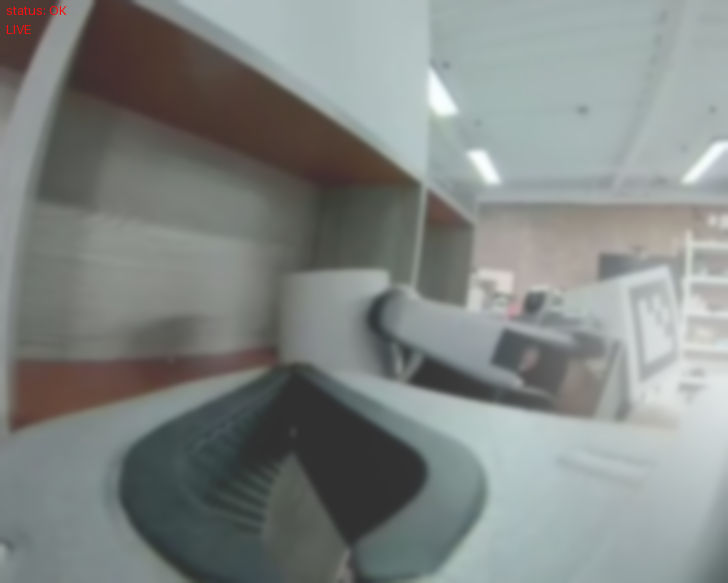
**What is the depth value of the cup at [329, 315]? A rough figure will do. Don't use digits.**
eighteen centimetres

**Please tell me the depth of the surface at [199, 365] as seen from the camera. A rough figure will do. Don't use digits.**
twenty-four centimetres

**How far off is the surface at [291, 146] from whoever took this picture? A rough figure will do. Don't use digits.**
twenty-three centimetres

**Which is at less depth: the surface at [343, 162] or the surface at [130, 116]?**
the surface at [130, 116]

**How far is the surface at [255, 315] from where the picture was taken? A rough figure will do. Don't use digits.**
thirty-one centimetres

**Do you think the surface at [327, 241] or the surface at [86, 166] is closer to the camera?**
the surface at [86, 166]

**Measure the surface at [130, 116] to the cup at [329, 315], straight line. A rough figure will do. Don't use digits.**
twenty-one centimetres

